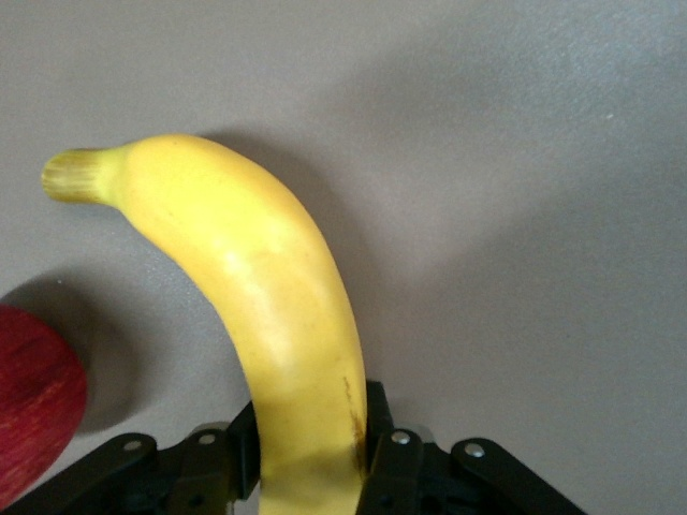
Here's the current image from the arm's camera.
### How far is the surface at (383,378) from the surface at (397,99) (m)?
I get 0.101 m.

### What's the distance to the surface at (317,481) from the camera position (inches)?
Roughly 4.9 in.

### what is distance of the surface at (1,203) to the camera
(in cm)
It's 16.1 cm away.

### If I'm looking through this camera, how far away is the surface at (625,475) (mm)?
156 mm.

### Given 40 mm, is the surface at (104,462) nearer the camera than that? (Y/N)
N

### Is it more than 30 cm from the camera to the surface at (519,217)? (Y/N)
N

